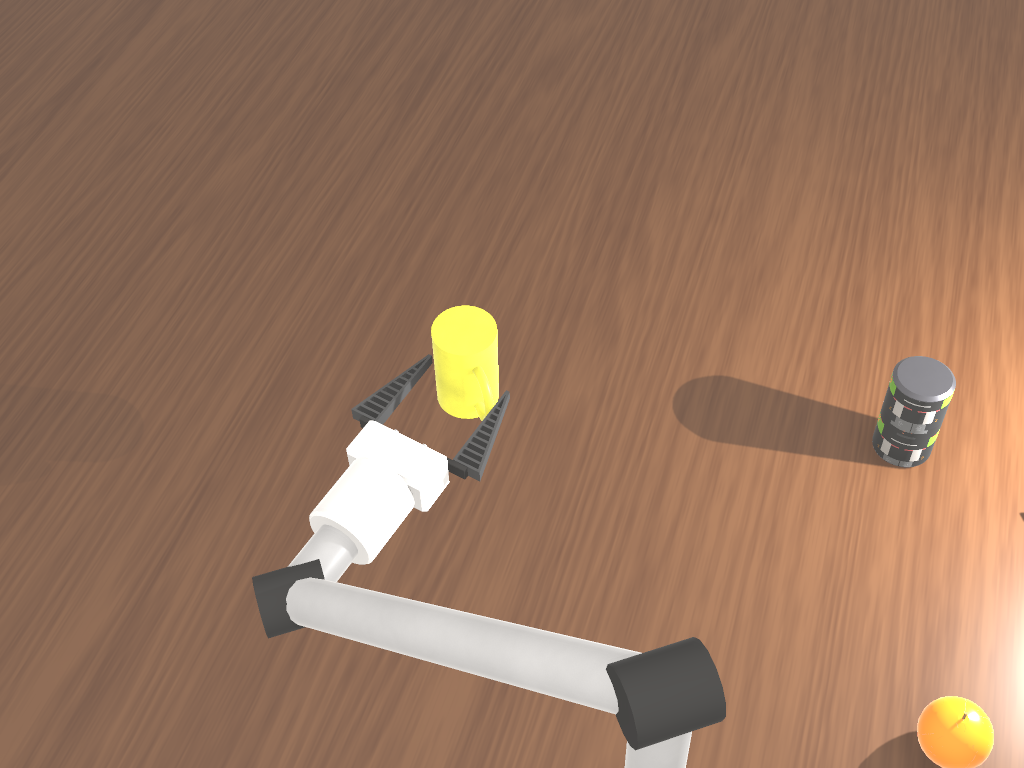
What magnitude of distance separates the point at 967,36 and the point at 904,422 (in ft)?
2.983

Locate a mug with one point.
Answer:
(466, 361)

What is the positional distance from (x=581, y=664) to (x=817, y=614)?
19.56 inches

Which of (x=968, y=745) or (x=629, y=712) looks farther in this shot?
(x=968, y=745)

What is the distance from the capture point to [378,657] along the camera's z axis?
122.7 centimetres

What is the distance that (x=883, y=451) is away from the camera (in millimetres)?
1361

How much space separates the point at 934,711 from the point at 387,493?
54.6 cm

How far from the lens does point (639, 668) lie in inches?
30.88

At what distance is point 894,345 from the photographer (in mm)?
1489

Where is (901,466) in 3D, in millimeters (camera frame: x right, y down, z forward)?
(440, 93, 1360)

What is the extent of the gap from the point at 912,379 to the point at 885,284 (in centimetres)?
30.2

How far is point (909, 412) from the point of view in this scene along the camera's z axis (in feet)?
4.249

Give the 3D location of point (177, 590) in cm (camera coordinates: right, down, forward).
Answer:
(-35.7, 22.1, 128.7)

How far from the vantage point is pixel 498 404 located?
4.020 ft

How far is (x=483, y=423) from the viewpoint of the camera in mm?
1209

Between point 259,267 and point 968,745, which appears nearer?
point 968,745

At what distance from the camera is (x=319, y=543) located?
43.61 inches

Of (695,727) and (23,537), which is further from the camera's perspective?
(23,537)
